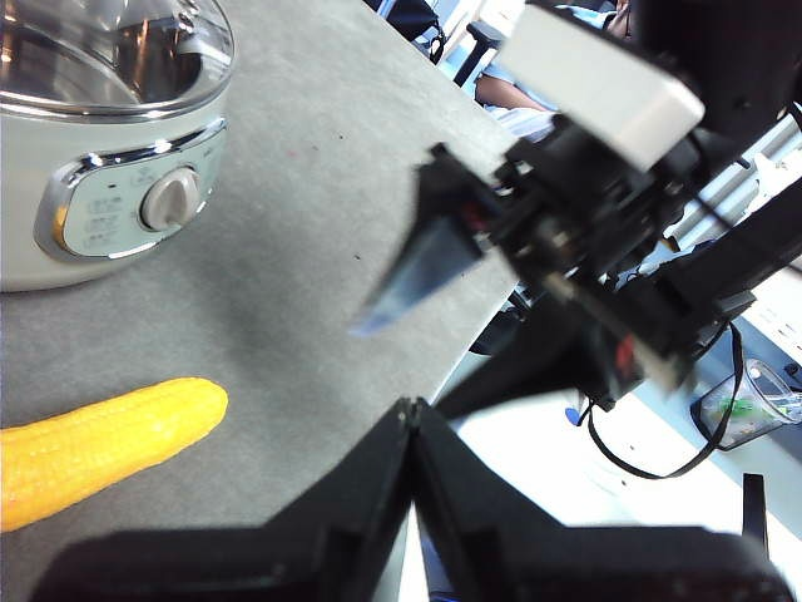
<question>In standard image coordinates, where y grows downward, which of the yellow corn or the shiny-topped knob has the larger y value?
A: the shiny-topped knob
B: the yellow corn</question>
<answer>B</answer>
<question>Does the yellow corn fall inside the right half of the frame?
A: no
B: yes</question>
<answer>A</answer>
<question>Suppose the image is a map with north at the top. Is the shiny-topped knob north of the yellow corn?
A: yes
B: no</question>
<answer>A</answer>
